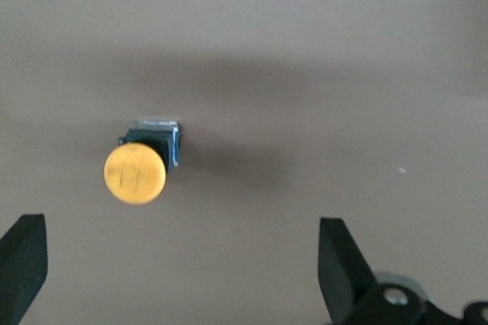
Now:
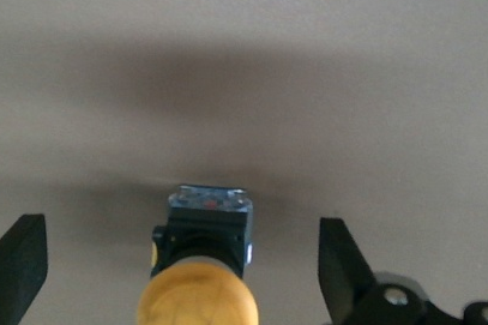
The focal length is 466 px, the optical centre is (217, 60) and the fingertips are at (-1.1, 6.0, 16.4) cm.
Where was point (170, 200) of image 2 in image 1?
[130, 127]
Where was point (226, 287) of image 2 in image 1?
[146, 154]
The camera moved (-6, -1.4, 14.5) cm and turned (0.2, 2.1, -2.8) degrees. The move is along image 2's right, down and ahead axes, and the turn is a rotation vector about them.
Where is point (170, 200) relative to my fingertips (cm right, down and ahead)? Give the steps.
Same point in image 1: (130, 127)
Lens distortion: small
Corrected for the turn = (130, 127) rotated by (-0.2, -2.1, 2.8) degrees = (109, 124)
Disparity in y = 124 − 200 = -76 px
Pixels from centre = 124 − 60 = 64 px
Depth = (focal length × move down − pixels from centre × move ahead) / disparity = (466 × (-1.4) − 64 × 14.5) / (-76) = (-652.4 − 928) / (-76) = -1580.4 / (-76) = 20.8 cm
Right of the camera = (x − centre x) × depth / focal length = (170 − 217) × 20.8 / 466 = -2.1 cm
Down from the camera = (y − centre y) × depth / focal length = (200 − 60) × 20.8 / 466 = 6.2 cm
Offset = (right, down, depth) − fingertips = (-2.1, 6.2, 20.8) − (-1.1, 6.0, 16.4) = (-1.0, 0.2, 4.4) cm
Between the fingers? no
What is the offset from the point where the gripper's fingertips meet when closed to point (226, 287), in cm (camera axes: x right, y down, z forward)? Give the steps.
Same point in image 1: (146, 154)
Lens distortion: small
Corrected for the turn = (146, 154) rotated by (-0.2, -2.1, 2.8) degrees = (124, 152)
Disparity in y = 152 − 287 = -135 px
Pixels from centre = 152 − 60 = 92 px
Depth = (focal length × move down − pixels from centre × move ahead) / disparity = (466 × (-1.4) − 92 × 14.5) / (-135) = (-652.4 − 1334) / (-135) = -1986.4 / (-135) = 14.7 cm
Right of the camera = (x − centre x) × depth / focal length = (226 − 217) × 14.7 / 466 = 0.3 cm
Down from the camera = (y − centre y) × depth / focal length = (287 − 60) × 14.7 / 466 = 7.2 cm
Offset = (right, down, depth) − fingertips = (0.3, 7.2, 14.7) − (-1.1, 6.0, 16.4) = (1.4, 1.2, -1.7) cm
Between the fingers? maybe
